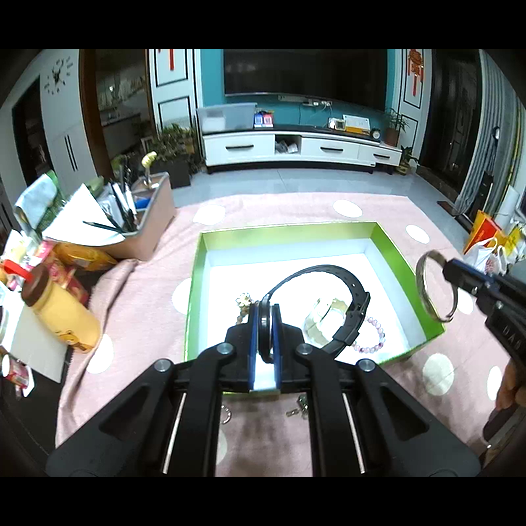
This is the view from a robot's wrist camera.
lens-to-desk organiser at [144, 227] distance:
30.7 centimeters
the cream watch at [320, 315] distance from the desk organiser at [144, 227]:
31.2 centimeters
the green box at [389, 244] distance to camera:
26.1 centimeters
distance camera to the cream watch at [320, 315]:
21.7 centimeters
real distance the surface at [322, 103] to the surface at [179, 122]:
140.0 centimeters
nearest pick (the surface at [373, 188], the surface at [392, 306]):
the surface at [392, 306]
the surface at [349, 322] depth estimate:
10.8 centimeters
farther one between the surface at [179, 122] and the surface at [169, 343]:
the surface at [179, 122]
